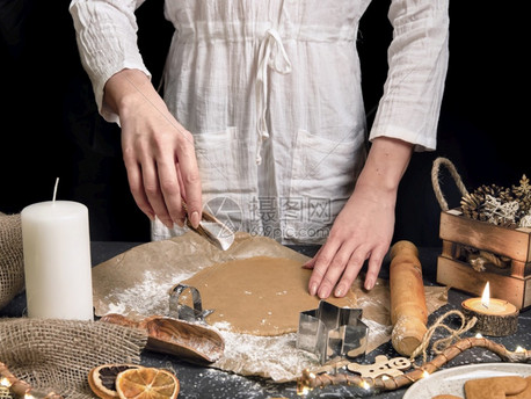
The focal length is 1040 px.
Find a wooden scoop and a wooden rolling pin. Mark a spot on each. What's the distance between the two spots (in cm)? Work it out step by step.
Wooden scoop: at (176, 336), depth ~ 108.8 cm
Wooden rolling pin: at (407, 298), depth ~ 116.1 cm
Gap in the image plane ~ 25.3 cm
Depth gap = 116.1 - 108.8 = 7.3 cm
Total distance = sqrt(gap in the image plane**2 + depth gap**2) = sqrt(25.3**2 + 7.3**2) = 26.3 cm
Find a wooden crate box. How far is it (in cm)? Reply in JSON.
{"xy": [507, 258], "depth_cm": 121.3}
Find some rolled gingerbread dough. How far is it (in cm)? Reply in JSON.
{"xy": [259, 294], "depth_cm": 124.1}
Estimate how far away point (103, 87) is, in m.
1.35
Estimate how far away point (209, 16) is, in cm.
146.6
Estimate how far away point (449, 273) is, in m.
1.27
